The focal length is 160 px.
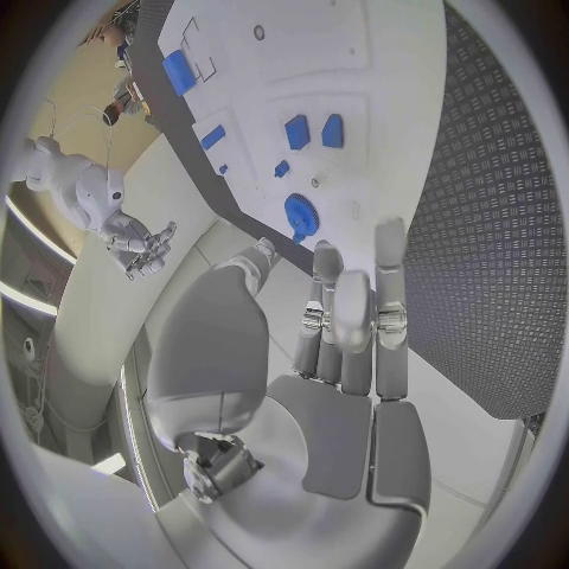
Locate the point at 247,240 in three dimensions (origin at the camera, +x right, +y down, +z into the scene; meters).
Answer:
(-0.326, -0.284, 1.261)

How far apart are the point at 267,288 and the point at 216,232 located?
0.73m

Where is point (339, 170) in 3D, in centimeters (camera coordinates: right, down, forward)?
(5.2, -8.9, 13.6)

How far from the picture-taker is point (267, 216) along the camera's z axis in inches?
12.48

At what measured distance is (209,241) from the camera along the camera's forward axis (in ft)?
4.56

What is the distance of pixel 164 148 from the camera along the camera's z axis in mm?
805

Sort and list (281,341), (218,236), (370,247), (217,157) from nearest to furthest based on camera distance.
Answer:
1. (370,247)
2. (217,157)
3. (281,341)
4. (218,236)

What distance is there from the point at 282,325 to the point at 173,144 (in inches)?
36.17

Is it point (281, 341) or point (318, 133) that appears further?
point (281, 341)

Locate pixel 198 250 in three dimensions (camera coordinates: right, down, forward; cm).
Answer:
(-84.0, -24.8, 136.7)

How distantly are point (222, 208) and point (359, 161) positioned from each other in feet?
1.66

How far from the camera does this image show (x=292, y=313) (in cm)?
100.6

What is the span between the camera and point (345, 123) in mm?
96

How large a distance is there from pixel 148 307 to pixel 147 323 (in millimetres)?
533

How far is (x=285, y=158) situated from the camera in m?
0.17

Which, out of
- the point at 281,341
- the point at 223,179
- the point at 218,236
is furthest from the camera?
the point at 218,236

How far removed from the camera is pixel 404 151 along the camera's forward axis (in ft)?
0.27

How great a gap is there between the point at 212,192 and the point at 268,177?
347mm

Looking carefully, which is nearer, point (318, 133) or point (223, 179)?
point (318, 133)

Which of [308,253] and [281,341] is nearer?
[308,253]

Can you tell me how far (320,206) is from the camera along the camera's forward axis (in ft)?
0.63

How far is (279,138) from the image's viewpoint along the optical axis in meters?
0.15

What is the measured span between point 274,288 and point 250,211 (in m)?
0.77
